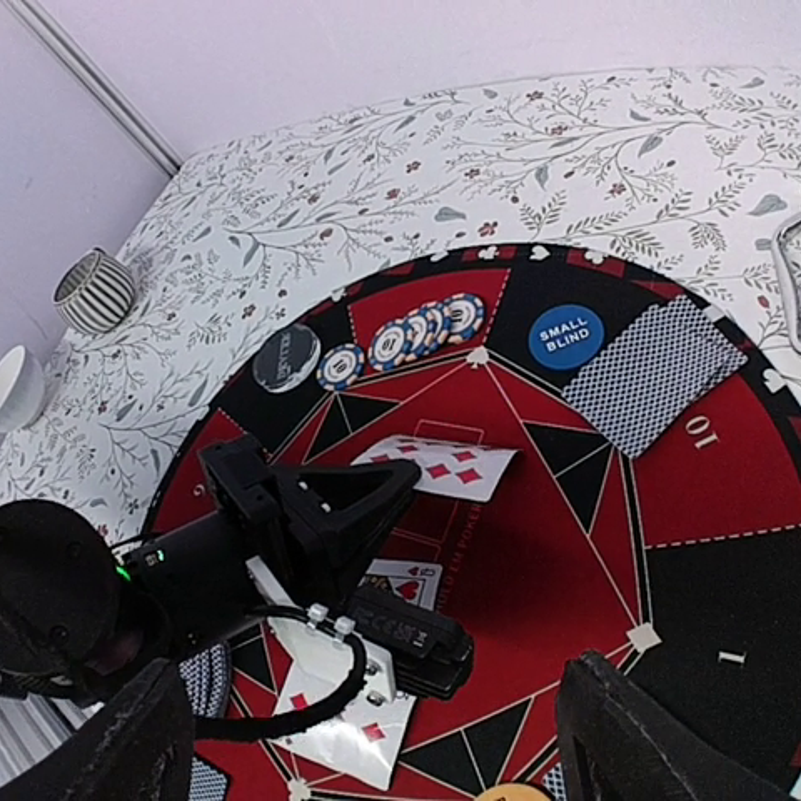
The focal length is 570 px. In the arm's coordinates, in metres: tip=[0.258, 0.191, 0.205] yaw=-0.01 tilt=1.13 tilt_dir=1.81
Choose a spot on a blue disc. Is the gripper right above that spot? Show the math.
Blue disc: at (566, 341)
Going straight down, the gripper lands at: (566, 714)
Offset right in the image ≈ 0.039 m
Offset up in the image ≈ 0.210 m
Image right, in the arm's axes = (cos(yaw), sin(yaw)) = (cos(-0.01), sin(-0.01)) = (1.000, -0.010)
Image up, in the arm's axes = (-sin(yaw), cos(yaw)) = (0.010, 1.000)
Move = offset right × image right + offset up × image up = 0.039 × (1.000, -0.010) + 0.210 × (0.010, 1.000) = (0.041, 0.210) m
New position = tip + move = (0.258, 0.191) + (0.041, 0.210) = (0.299, 0.401) m
Distance to move = √(0.041² + 0.210²) = 0.214 m
Lined up (within 0.02 m)? 0.214 ≥ 0.02, so no
